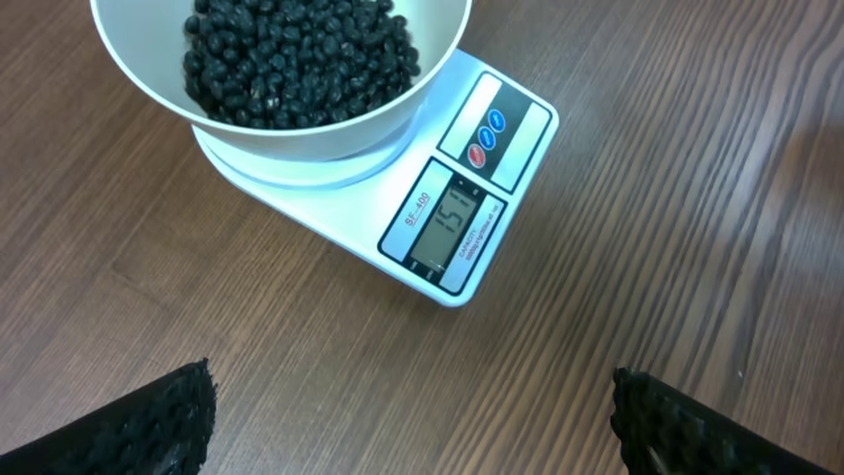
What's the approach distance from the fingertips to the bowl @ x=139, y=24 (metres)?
0.148 m or so.

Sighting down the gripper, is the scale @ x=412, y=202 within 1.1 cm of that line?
No.

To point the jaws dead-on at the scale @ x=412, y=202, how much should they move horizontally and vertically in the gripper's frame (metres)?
Move 0.006 m left and 0.020 m down.

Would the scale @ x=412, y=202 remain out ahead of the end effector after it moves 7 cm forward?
Yes.

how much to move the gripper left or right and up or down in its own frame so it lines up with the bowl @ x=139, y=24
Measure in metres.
Shift 0.131 m left and 0.075 m up.

